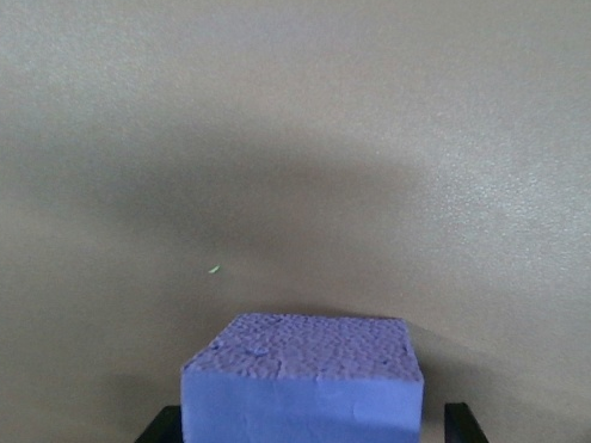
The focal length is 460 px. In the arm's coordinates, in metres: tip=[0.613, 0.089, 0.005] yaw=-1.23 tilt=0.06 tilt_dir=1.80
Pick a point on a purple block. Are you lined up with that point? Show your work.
Purple block: at (303, 404)
Where the gripper would land: (317, 412)
Gap right in the image ≈ 0.003 m
Gap up in the image ≈ 0.027 m
Image right, in the arm's axes = (cos(yaw), sin(yaw)) = (cos(-1.23), sin(-1.23)) = (0.334, -0.942)
Image up, in the arm's axes = (-sin(yaw), cos(yaw)) = (0.942, 0.334)
Move = gap right * image right + gap up * image up = 0.003 * (0.334, -0.942) + 0.027 * (0.942, 0.334) = (0.026, 0.006) m
Target = tip + move = (0.613, 0.089) + (0.026, 0.006) = (0.639, 0.095) m
Distance to move = sqrt(0.026^2 + 0.006^2) = 0.027 m
Lined up (within 0.02 m)? 0.027 >= 0.02, so no
